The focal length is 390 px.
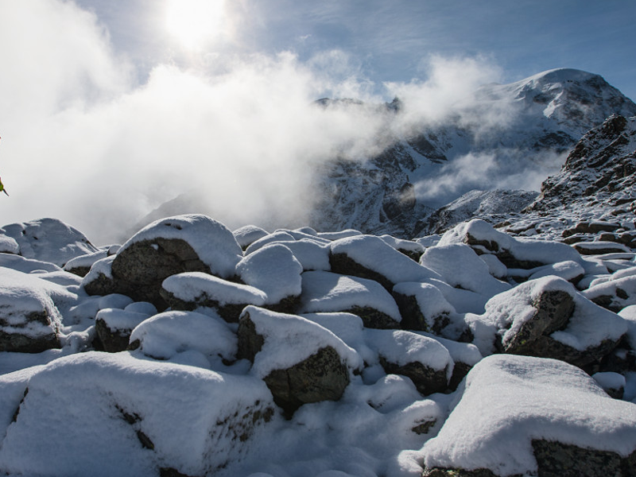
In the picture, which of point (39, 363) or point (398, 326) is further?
point (398, 326)

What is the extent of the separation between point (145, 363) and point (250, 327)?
1.59 metres

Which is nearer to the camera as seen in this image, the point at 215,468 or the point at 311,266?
the point at 215,468

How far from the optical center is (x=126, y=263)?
7.66 metres

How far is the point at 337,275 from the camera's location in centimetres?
834

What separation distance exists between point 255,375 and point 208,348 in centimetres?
84

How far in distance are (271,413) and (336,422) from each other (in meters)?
0.85

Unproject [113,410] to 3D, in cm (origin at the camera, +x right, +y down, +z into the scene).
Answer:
(-242, 202, 422)

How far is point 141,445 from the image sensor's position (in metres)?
4.13

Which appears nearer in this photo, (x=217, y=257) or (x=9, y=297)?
(x=9, y=297)

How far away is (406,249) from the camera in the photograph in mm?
12369

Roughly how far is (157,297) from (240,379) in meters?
3.72

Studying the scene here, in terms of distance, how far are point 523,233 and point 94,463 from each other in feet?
81.5

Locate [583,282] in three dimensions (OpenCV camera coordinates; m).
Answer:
(6.00, 1.03, 10.46)

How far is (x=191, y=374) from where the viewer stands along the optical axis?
4421 mm

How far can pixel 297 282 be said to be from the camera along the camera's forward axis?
24.0ft

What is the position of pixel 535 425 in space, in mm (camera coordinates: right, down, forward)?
(1974, 1777, 4182)

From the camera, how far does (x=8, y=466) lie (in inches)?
147

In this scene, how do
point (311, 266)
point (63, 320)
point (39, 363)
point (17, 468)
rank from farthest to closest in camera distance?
point (311, 266), point (63, 320), point (39, 363), point (17, 468)

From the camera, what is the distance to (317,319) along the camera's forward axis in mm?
6588

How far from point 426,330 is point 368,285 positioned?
1.29 metres

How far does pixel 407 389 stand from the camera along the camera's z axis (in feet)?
18.8

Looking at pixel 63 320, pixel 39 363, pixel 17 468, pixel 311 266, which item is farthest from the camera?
pixel 311 266
